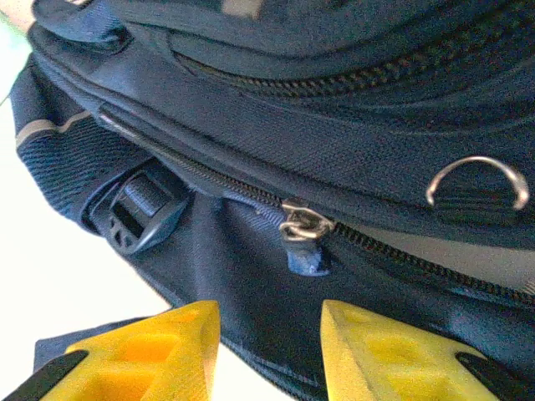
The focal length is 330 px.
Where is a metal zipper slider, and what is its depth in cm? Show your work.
Pixel: (305, 225)
Endpoints: (287, 219), (334, 225)
Size in pixels = √((334 − 287)² + (225 − 219)²) = 47 px
Physical size ≈ 1.3 cm
Distance = focal length × physical size ÷ size in pixels = 330 × 1.3 ÷ 47 = 9.1 cm
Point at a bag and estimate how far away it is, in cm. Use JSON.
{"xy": [227, 138], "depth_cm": 9.9}
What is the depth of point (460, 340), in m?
0.075
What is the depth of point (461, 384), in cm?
5.5
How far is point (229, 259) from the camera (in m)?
0.116
